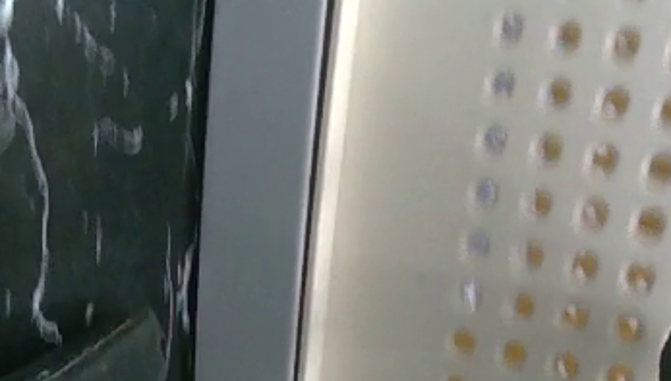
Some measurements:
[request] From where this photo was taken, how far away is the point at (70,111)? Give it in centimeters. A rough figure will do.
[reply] 13 centimeters
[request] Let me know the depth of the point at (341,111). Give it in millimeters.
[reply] 162 millimeters
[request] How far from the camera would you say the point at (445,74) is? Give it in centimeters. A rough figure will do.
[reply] 16 centimeters
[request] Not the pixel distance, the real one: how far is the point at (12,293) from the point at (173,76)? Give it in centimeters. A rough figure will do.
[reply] 5 centimeters
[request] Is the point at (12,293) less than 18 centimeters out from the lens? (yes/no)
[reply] yes
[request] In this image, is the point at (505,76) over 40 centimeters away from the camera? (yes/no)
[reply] no
